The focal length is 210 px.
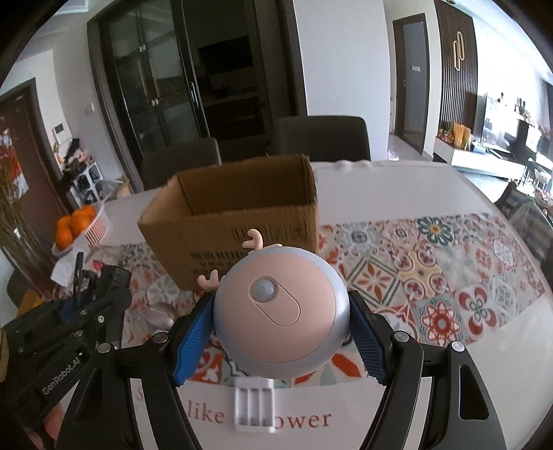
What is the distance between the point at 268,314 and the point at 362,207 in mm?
416

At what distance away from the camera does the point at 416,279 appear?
292 mm

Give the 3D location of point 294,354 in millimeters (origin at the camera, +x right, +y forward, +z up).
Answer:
(7, 83, -50)

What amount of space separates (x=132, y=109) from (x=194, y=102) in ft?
1.93

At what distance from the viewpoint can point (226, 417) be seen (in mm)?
187

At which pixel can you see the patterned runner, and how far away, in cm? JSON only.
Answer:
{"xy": [432, 270], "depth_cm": 29.8}

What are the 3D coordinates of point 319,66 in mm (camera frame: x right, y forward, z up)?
(247, 982, 1060)

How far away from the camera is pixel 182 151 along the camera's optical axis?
26.36 inches

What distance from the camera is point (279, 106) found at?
1.37 m

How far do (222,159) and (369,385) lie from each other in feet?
9.47

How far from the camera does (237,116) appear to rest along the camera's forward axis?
285.3 centimetres

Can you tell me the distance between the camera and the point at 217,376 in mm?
229

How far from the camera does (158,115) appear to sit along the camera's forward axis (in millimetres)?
1259

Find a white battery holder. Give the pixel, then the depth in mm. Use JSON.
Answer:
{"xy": [254, 405], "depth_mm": 198}

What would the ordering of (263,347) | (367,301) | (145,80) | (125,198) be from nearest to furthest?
1. (263,347)
2. (367,301)
3. (125,198)
4. (145,80)

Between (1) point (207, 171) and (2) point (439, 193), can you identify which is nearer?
(1) point (207, 171)

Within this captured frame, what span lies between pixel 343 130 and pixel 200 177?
0.61 meters

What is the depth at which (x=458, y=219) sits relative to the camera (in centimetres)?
37.3

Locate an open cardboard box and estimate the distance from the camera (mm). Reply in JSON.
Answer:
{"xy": [238, 222], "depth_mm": 217}

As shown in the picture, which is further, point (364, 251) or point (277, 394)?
point (364, 251)

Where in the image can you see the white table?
(455,398)
